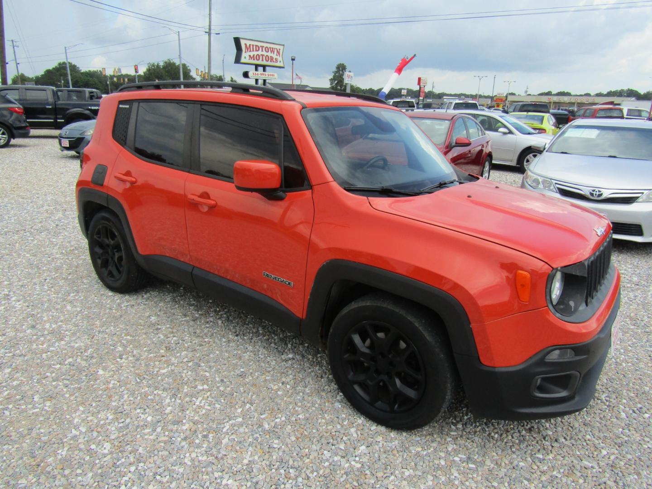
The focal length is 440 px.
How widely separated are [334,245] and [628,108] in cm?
2685

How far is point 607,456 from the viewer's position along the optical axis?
238cm

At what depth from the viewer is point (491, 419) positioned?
2.31m

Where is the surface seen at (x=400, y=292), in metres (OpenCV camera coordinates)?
(0.37, 0.24, 2.21)

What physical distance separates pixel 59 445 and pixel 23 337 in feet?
4.70

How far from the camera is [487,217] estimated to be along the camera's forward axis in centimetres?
232

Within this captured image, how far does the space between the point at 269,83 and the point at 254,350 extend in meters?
16.2

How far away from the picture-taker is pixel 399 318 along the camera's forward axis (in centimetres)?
225

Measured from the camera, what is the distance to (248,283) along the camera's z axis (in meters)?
2.96

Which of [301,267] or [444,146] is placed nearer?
[301,267]

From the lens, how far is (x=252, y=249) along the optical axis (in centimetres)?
285

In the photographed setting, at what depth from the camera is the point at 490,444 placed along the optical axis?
2441mm

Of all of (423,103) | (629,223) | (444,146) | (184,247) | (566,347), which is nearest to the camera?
(566,347)

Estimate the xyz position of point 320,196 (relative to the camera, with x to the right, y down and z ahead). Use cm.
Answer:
(-3, -27, 253)

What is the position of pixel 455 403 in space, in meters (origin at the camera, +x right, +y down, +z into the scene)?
(0.80, 0.99, 2.76)

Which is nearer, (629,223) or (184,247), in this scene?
(184,247)

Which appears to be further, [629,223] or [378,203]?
[629,223]

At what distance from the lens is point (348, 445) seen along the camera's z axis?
7.88ft

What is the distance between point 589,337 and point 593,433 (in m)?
0.85

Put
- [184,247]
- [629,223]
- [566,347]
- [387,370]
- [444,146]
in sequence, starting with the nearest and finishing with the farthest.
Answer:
[566,347] < [387,370] < [184,247] < [629,223] < [444,146]

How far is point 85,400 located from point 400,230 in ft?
7.05

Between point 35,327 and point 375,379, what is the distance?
2801 millimetres

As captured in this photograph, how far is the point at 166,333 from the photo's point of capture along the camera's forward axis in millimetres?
3477
